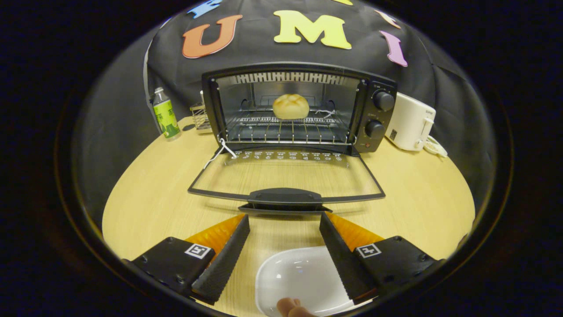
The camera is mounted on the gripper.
- What is the depth value of the surface at 281,105?
- 23.5 cm
- in the picture how much farther away the surface at 189,136 is than the surface at 290,216
- 19.9 cm
- Based on this photo, what's the distance between the surface at 281,105 and the surface at 290,216?
- 20.7 cm
- Please tell me the depth of the surface at 191,142 as seen from the camera.
- 34.4 cm
- From the viewpoint of this shot, is the surface at 163,182 under 50 cm away? Answer yes or no.
- Yes
- Give me the direct distance from the surface at 189,136 to the surface at 212,148.
- 15.1 cm
- Is the surface at 212,148 nearer than 16 cm to the camera or not? Answer yes or no.
- No
- Depth estimate for the surface at 323,219, please.
- 13.4 cm
